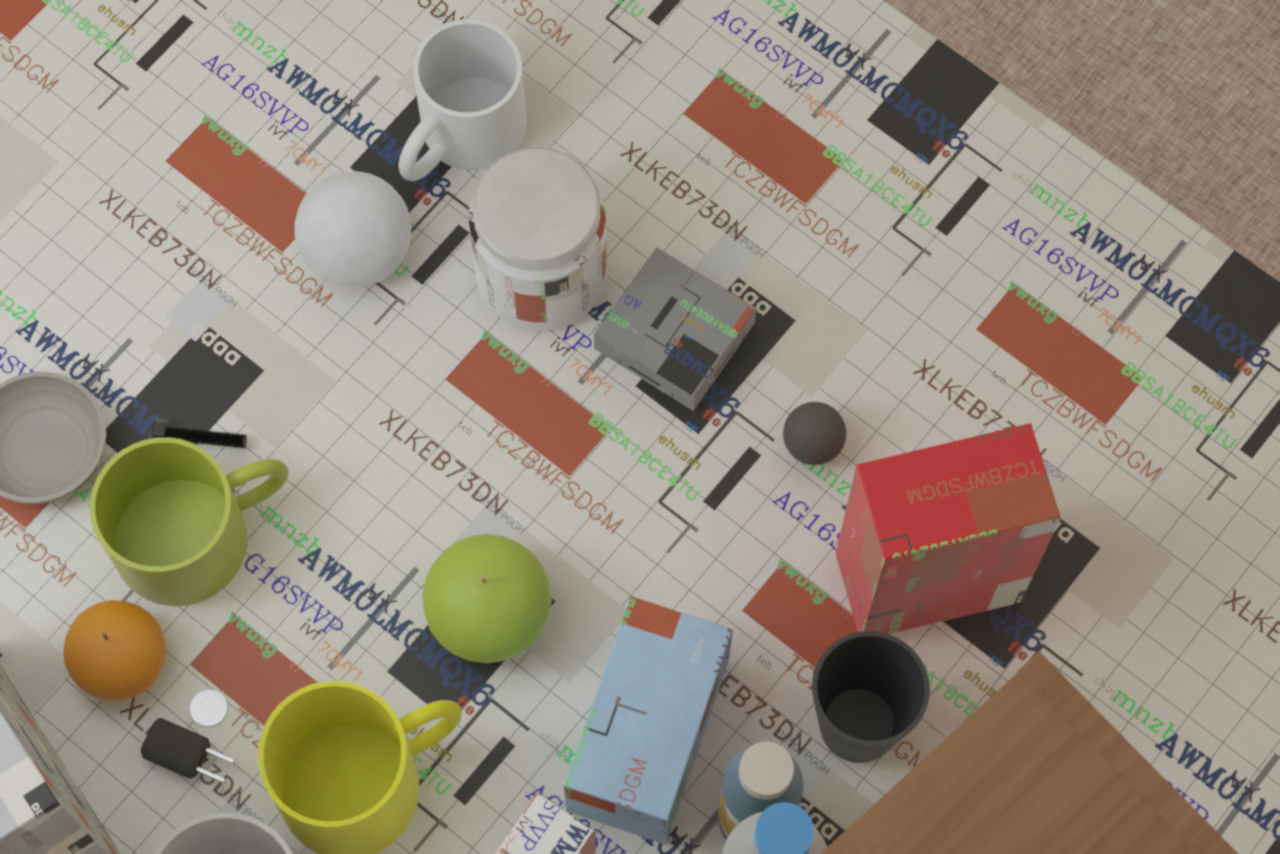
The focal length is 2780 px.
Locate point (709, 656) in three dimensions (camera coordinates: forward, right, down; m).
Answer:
(1.631, 0.041, 0.135)

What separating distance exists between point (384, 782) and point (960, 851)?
66.2cm

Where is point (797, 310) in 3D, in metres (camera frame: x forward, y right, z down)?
(1.783, 0.101, -0.075)

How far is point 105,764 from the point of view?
1683 millimetres

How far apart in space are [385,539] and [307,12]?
37.3cm

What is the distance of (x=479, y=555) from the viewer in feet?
5.43

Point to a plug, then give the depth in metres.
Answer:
(178, 749), 1.667 metres

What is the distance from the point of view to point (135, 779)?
1.68 metres

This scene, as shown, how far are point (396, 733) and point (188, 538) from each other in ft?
0.65

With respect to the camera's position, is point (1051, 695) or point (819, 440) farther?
point (819, 440)

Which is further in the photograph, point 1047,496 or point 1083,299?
point 1083,299

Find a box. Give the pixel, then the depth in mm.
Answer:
[674, 328], 1750 mm

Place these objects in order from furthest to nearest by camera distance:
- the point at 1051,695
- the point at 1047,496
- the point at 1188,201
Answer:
the point at 1188,201, the point at 1047,496, the point at 1051,695

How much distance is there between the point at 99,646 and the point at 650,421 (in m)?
0.37

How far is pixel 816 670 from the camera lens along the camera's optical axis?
1610 millimetres

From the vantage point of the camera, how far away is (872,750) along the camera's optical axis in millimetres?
1619

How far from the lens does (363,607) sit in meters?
1.72

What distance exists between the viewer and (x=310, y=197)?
5.714ft

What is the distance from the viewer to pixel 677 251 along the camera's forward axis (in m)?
1.80
